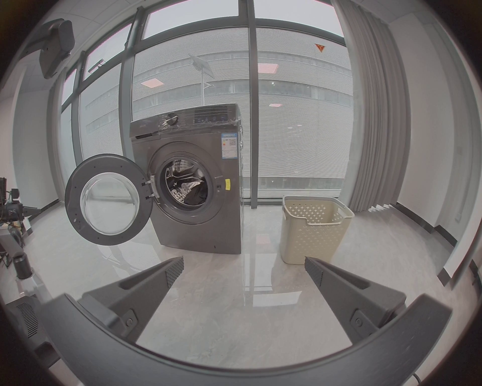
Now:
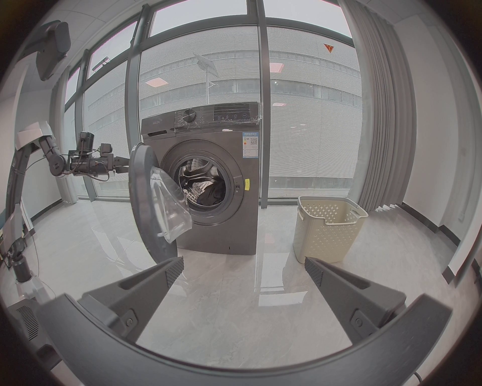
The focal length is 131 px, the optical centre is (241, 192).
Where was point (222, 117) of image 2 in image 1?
[202, 120]
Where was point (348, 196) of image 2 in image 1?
[339, 196]
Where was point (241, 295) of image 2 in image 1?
[224, 293]
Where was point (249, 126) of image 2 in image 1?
[228, 128]
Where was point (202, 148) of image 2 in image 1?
[184, 149]
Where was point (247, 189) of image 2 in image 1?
[228, 189]
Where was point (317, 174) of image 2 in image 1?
[307, 174]
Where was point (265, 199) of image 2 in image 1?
[255, 199]
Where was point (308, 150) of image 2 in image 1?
[298, 150]
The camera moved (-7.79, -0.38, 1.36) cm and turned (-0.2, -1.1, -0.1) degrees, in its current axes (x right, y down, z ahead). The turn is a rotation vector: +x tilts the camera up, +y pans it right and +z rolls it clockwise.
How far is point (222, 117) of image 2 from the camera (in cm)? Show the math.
Match in image 1: (202, 120)
Lens distortion: too large to triangulate
Depth by eye ≈ 48.4 cm
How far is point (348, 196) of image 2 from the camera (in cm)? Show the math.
Match in image 1: (339, 196)
Lens distortion: too large to triangulate
Depth by eye ≈ 123.1 cm
